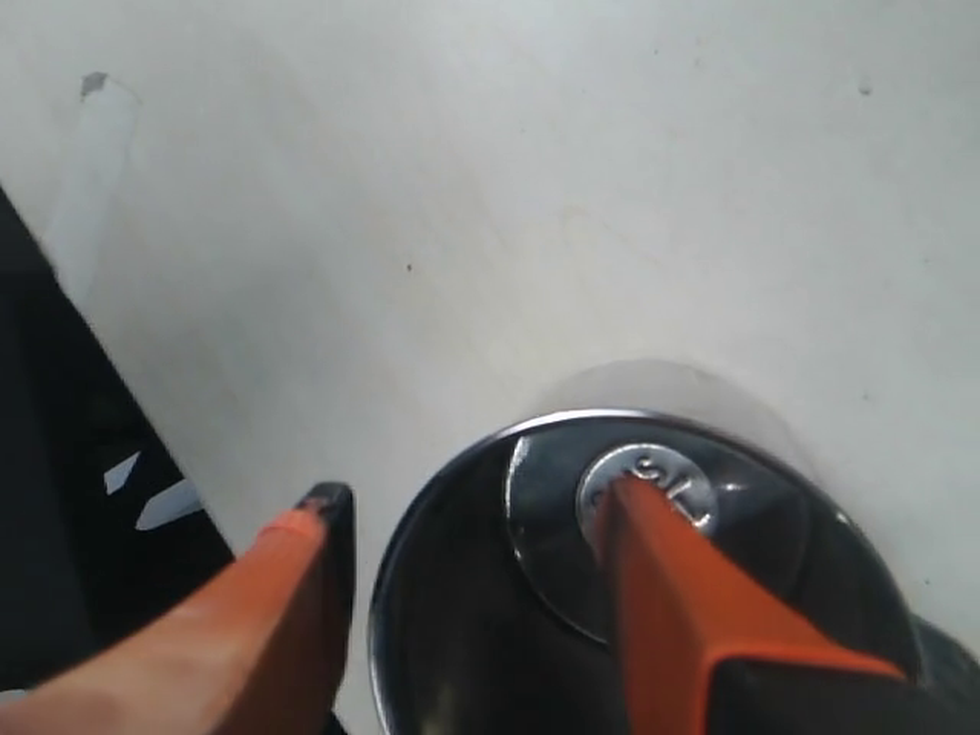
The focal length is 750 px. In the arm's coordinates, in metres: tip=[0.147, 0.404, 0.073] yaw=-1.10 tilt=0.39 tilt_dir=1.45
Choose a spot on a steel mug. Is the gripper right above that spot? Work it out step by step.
Steel mug: at (570, 564)
Where the gripper would land: (575, 424)
Gap right in the image ≈ 0.001 m
Gap up in the image ≈ -0.036 m
Image right, in the arm's axes = (cos(yaw), sin(yaw)) = (cos(-1.10), sin(-1.10)) = (0.454, -0.891)
Image up, in the arm's axes = (-sin(yaw), cos(yaw)) = (0.891, 0.454)
Move = gap right × image right + gap up × image up = 0.001 × (0.454, -0.891) + (-0.036) × (0.891, 0.454) = (-0.032, -0.017) m
New position = tip + move = (0.147, 0.404) + (-0.032, -0.017) = (0.115, 0.387) m
Distance to move = √((-0.032)² + (-0.017)²) = 0.036 m
Lined up (within 0.02 m)? 0.036 ≥ 0.02, so no
